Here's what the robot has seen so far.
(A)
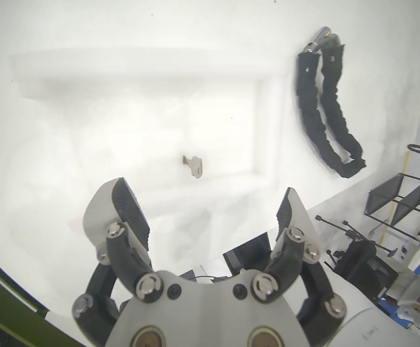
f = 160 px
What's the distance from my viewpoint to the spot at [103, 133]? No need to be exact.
Roughly 160 mm from the viewpoint.
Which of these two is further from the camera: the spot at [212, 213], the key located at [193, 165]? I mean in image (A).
The spot at [212, 213], it's more distant.
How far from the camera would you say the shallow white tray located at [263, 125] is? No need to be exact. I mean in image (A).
I'd estimate 207 mm.
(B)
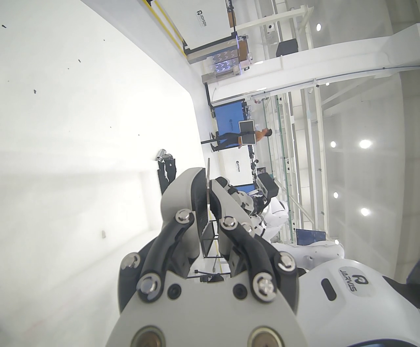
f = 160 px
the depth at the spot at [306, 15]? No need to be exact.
Close to 3797 mm.
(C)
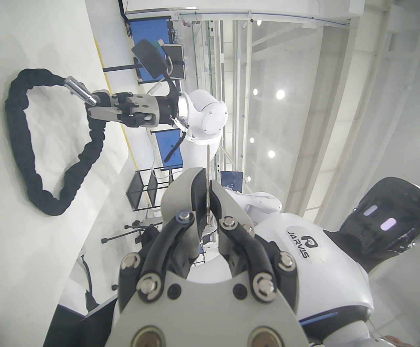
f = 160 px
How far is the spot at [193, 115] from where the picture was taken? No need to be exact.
Maybe 346 mm.
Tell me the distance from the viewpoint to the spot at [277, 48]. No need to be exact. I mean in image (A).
Depth: 201 mm.
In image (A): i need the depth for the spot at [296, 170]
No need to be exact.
Approximately 289 mm.
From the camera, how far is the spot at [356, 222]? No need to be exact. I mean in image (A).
Somewhere near 1843 mm.
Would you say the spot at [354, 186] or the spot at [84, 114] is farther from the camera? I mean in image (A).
The spot at [354, 186] is further away.
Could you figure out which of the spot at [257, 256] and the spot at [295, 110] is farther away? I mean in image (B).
The spot at [295, 110].
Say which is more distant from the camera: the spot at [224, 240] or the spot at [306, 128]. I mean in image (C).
The spot at [306, 128] sits farther back.
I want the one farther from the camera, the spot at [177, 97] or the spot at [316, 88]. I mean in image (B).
The spot at [316, 88] lies farther out.
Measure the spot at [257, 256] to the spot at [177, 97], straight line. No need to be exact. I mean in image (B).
The distance is about 681 mm.
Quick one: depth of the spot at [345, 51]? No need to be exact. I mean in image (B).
Approximately 3136 mm.
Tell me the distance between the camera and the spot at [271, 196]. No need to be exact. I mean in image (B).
The depth is 401 mm.
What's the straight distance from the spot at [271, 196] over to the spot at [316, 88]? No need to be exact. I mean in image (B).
My estimate is 5590 mm.
